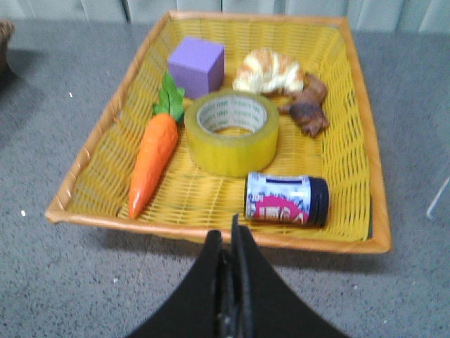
To widen the gripper's gap from the yellow woven basket at (194,202), is a move to the left or to the right needed?
right

Straight-line from the fingertips, is the croissant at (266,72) at most 0.49 m away?
yes

Determine whether a 0.4 m forward translation of the gripper moves the fingertips beyond the point level with the yellow woven basket at (194,202).
yes

Is the wide translucent yellow tape roll or the toy carrot located closer to the gripper's fingertips?
the wide translucent yellow tape roll

Answer up or down. In the frame, which way is the yellow woven basket at (194,202) from the croissant?
down

